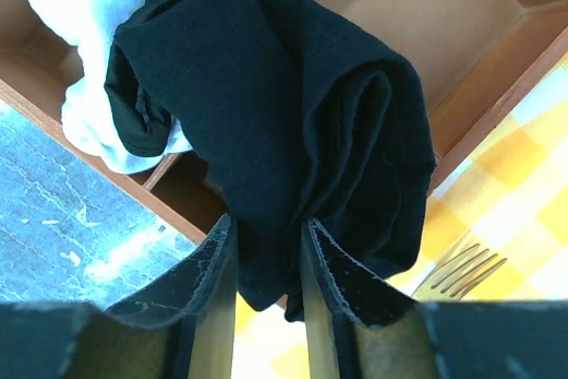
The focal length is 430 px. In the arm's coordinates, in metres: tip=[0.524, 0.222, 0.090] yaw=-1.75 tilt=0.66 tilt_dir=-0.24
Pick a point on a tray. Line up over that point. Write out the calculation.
Tray: at (474, 0)
Where the gripper would land: (270, 224)
Gap right in the image ≈ 0.098 m
Gap up in the image ≈ 0.084 m
Image right, in the arm's axes = (cos(yaw), sin(yaw)) = (cos(-1.75), sin(-1.75)) = (-0.178, -0.984)
Image up, in the arm's axes = (-sin(yaw), cos(yaw)) = (0.984, -0.178)
Move = gap right × image right + gap up × image up = 0.098 × (-0.178, -0.984) + 0.084 × (0.984, -0.178) = (0.065, -0.111) m
Goal = tip + move = (0.524, 0.222) + (0.065, -0.111) = (0.589, 0.111) m
Distance to move = √(0.065² + (-0.111)²) = 0.129 m
Already lined up (within 0.02 m)? 0.129 ≥ 0.02, so no
